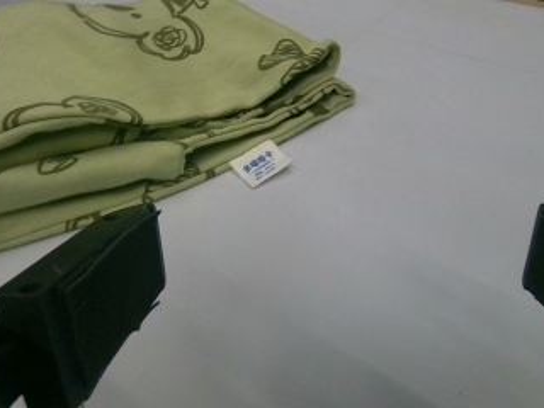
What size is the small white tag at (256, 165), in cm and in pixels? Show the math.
Real size ~ 2.7 cm
Endpoints: (240, 177), (281, 149)
Apparent size = sqrt((281 - 240)**2 + (177 - 149)**2) = 50 px
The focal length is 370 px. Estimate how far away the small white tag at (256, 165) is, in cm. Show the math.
Distance = focal length * real size / apparent size = 370 * 2.7 / 50 = 20.0 cm
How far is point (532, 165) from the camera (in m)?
0.198
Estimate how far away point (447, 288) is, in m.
0.145
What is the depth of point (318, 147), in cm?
20.4
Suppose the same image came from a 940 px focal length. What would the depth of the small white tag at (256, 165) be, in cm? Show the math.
Distance = focal length * real size / apparent size = 940 * 2.7 / 50 = 50.8 cm
